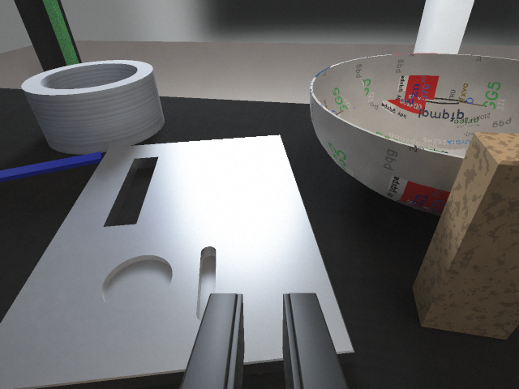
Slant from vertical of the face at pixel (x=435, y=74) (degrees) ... 11
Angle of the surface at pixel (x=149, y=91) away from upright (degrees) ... 0
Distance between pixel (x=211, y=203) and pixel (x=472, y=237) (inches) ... 5
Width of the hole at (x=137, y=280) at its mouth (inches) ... 1
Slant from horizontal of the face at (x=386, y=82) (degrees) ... 70
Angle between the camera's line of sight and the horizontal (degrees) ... 36
